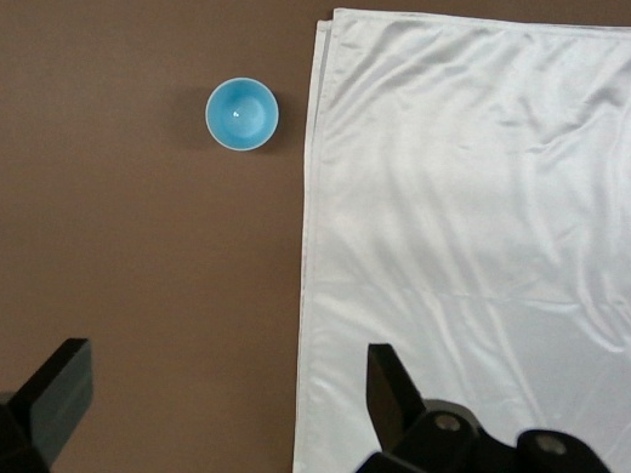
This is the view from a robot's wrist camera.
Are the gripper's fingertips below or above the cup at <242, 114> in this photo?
below
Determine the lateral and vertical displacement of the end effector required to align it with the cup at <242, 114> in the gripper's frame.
0.5in left / 4.5in up
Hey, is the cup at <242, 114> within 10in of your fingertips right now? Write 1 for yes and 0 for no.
0
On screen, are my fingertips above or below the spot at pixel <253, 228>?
below
